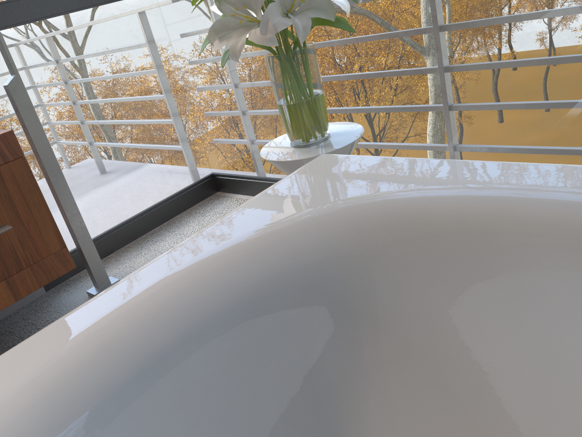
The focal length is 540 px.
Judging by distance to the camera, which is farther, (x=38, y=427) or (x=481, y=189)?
(x=481, y=189)

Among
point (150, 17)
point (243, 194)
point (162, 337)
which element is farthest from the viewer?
point (150, 17)

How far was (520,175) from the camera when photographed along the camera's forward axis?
963 mm

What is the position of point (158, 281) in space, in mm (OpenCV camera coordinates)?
(-228, 109, 929)

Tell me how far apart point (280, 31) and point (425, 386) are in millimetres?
926

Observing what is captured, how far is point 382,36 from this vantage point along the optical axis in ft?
17.8

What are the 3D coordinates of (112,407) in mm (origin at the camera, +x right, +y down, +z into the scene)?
(-255, 270, 772)

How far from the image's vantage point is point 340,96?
36980 mm

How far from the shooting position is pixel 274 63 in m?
1.41

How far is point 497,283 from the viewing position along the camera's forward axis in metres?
0.90

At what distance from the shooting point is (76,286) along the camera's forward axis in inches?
86.0

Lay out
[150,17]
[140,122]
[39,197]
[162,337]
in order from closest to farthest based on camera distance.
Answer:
[162,337] < [39,197] < [150,17] < [140,122]

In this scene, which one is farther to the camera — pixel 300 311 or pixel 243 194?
pixel 243 194

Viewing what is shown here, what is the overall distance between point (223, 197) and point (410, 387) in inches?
73.8

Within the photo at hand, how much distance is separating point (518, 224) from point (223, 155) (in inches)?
2103

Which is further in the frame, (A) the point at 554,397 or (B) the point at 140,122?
(B) the point at 140,122

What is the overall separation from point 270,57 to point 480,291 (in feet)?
2.69

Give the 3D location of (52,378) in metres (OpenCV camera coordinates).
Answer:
(-0.34, 0.23, 0.76)

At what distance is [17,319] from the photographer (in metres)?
2.05

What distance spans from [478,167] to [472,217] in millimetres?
157

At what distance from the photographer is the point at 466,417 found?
933mm

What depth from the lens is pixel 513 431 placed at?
2.94 ft

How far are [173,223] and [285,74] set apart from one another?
1.33 meters
